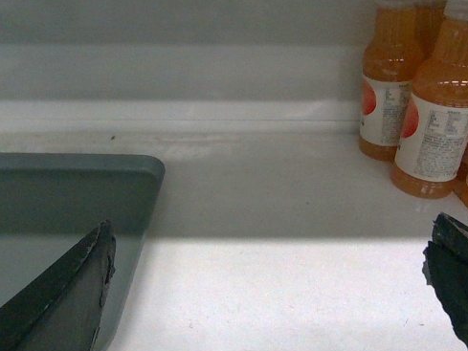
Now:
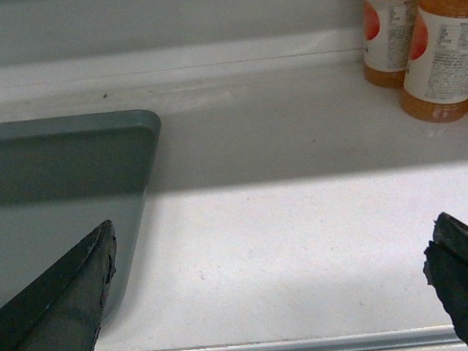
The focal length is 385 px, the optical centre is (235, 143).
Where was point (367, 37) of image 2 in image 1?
[364, 112]
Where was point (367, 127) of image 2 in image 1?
[358, 195]
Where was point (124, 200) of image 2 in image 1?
[122, 241]
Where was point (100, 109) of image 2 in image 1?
[106, 150]
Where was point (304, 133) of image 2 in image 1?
[299, 195]
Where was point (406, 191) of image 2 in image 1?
[391, 261]
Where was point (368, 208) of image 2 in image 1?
[355, 273]
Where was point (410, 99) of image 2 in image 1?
[399, 174]
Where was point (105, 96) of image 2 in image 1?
[113, 138]
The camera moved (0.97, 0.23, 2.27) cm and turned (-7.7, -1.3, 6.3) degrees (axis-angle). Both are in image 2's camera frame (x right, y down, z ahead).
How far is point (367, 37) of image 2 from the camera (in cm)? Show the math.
Match in image 1: (364, 112)
Lens distortion: small
Corrected for the turn = (364, 112) rotated by (7.7, 1.3, -6.3) degrees = (370, 44)
Disparity in y = 44 - 37 = 7 px, too small to triangulate
Depth by eye ≈ 41.6 cm
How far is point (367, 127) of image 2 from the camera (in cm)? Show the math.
Match in image 1: (358, 195)
Lens distortion: small
Corrected for the turn = (358, 195) rotated by (7.7, 1.3, -6.3) degrees = (369, 129)
Disparity in x = 369 - 367 = 2 px, too small to triangulate
Depth by eye ≈ 38.5 cm
